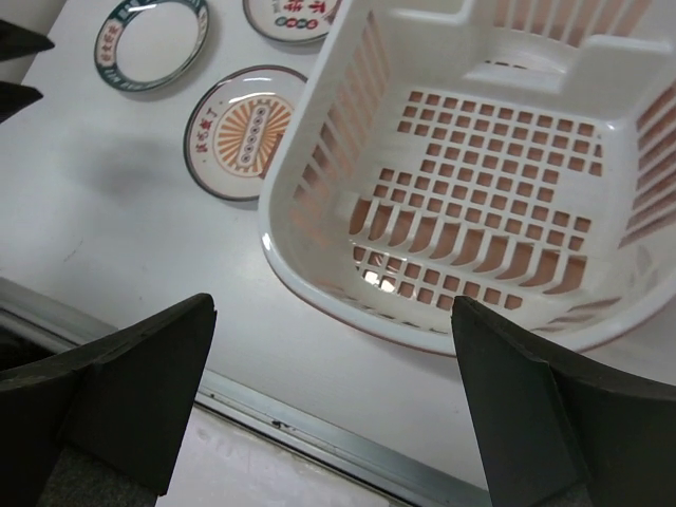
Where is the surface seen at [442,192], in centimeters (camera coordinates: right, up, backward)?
(10.8, 6.6, -47.4)

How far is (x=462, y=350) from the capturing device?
0.451 feet

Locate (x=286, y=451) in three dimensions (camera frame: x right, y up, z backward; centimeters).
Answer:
(-6.5, -21.5, -44.1)

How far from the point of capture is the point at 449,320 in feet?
1.42

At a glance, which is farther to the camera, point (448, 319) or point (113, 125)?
point (113, 125)

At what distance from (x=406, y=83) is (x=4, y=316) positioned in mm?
631

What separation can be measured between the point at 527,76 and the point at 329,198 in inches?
10.30

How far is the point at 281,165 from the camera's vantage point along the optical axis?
0.35 m

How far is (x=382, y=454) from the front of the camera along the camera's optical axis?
1.398 feet

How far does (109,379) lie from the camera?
0.09 meters

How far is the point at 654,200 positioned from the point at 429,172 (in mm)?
220

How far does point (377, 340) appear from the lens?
455 millimetres

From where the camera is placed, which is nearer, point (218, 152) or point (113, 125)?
point (218, 152)

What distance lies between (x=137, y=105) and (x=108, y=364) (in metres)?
0.65

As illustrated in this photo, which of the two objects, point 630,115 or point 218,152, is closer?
point 630,115

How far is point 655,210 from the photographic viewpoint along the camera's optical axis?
0.35m

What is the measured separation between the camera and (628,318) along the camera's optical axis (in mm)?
262
